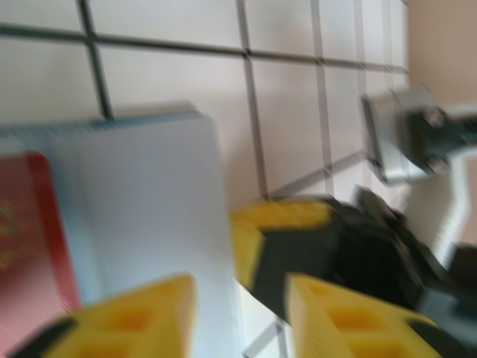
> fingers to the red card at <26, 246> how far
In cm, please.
7.3 cm.
